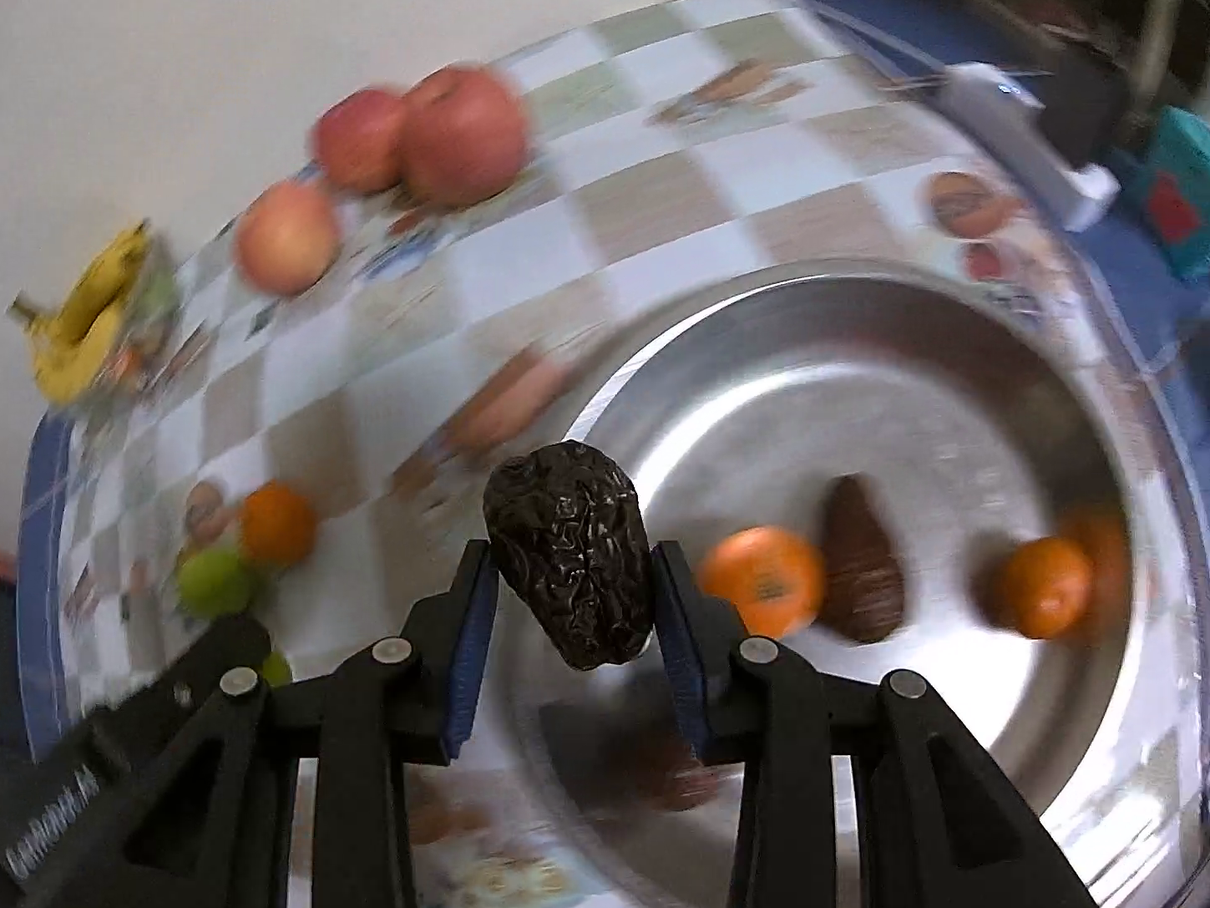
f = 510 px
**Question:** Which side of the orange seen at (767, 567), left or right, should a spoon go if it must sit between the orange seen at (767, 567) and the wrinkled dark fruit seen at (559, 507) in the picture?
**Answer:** Left

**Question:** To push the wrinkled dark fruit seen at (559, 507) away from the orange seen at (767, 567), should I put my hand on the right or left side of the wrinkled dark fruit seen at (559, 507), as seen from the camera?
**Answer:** Right

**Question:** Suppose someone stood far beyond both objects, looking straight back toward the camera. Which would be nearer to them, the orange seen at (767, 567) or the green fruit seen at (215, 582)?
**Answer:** The green fruit

